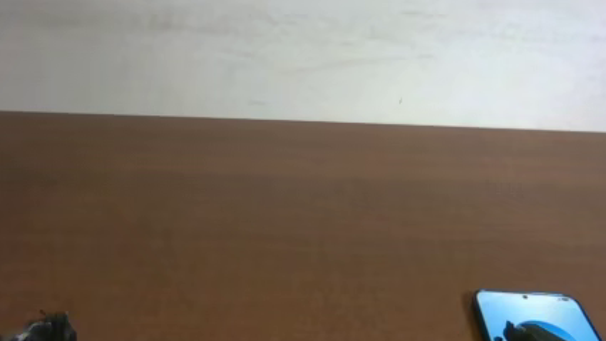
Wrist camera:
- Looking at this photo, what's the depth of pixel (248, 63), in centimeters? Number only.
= 59.9
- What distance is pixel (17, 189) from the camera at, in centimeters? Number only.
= 45.6
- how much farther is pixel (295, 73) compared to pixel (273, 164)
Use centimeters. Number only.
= 8.3
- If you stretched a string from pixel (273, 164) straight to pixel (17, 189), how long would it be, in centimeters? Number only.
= 26.1
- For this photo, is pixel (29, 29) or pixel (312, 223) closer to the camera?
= pixel (312, 223)
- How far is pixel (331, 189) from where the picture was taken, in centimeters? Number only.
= 48.0
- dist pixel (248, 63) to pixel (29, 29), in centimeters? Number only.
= 28.0
